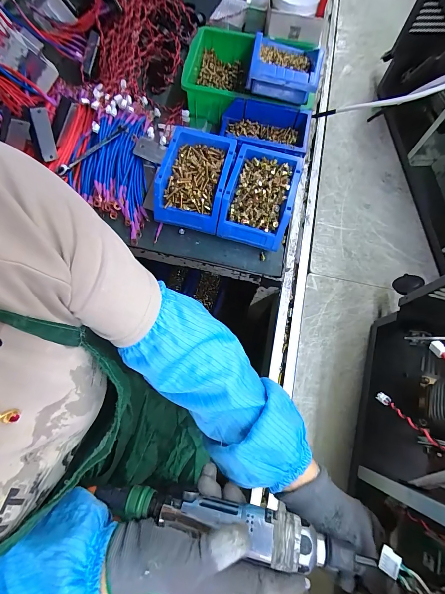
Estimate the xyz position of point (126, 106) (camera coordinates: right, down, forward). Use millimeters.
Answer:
(-183, -362, 532)

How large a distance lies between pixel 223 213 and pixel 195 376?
0.27m

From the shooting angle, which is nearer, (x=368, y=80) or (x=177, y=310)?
(x=177, y=310)

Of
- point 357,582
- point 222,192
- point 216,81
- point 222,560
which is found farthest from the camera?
point 216,81

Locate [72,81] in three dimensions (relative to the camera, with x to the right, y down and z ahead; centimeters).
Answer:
(-29.2, -41.7, 54.4)

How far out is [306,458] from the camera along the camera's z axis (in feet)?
0.98

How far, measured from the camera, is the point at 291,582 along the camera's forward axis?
9.57 inches

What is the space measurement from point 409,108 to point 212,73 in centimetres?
41.8

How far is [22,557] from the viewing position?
0.806 ft

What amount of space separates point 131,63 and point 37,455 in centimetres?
65.4

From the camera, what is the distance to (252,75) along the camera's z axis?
44.5cm

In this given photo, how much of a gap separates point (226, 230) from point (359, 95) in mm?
523

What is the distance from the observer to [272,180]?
0.46 m

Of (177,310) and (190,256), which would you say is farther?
(190,256)

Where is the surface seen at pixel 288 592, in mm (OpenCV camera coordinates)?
(57, 253, 240)

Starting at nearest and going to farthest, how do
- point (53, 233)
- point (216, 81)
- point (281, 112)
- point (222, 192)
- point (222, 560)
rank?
point (53, 233) < point (222, 560) < point (222, 192) < point (281, 112) < point (216, 81)

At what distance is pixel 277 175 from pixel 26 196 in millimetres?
379

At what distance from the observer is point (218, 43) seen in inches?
21.65

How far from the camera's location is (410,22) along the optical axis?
1.770 ft

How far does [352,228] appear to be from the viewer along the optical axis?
0.53 metres

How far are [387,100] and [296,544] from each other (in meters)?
0.63

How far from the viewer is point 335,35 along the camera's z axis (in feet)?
2.13

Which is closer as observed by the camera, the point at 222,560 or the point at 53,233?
the point at 53,233
